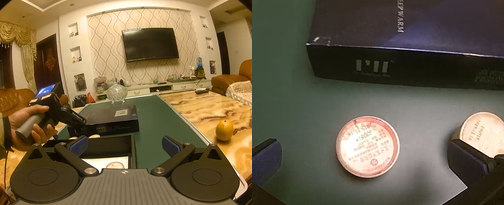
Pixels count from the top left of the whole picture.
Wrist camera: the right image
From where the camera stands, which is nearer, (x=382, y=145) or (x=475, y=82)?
(x=382, y=145)

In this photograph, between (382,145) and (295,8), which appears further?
(295,8)

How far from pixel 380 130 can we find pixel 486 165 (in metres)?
0.08

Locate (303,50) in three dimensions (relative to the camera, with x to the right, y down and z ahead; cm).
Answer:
(-6.2, -4.3, 20.9)

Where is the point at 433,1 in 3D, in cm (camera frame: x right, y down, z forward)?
(4.0, -7.1, 17.4)

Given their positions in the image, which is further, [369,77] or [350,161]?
[369,77]

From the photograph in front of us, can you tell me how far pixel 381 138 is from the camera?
0.17 meters

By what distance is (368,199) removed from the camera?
173 millimetres

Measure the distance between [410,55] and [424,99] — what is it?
47 millimetres

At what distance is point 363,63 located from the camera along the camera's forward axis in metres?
0.17

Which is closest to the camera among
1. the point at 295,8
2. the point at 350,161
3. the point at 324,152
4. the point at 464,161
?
the point at 464,161

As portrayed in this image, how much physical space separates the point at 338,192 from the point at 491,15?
16.9 cm

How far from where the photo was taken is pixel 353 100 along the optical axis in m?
0.20

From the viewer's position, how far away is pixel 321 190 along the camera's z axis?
0.17 meters

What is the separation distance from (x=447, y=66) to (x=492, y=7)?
0.06 meters

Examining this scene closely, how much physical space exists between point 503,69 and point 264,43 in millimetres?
196

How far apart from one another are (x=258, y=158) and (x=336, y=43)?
0.09 m

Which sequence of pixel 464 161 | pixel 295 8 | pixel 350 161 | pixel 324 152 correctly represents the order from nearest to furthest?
pixel 464 161, pixel 350 161, pixel 324 152, pixel 295 8

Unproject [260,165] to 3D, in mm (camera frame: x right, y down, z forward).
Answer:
(-50, 28, 103)

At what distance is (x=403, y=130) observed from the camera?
7.55 inches

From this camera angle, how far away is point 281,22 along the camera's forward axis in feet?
0.71

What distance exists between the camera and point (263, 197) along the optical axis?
2.80 inches

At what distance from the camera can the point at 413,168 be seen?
183 mm
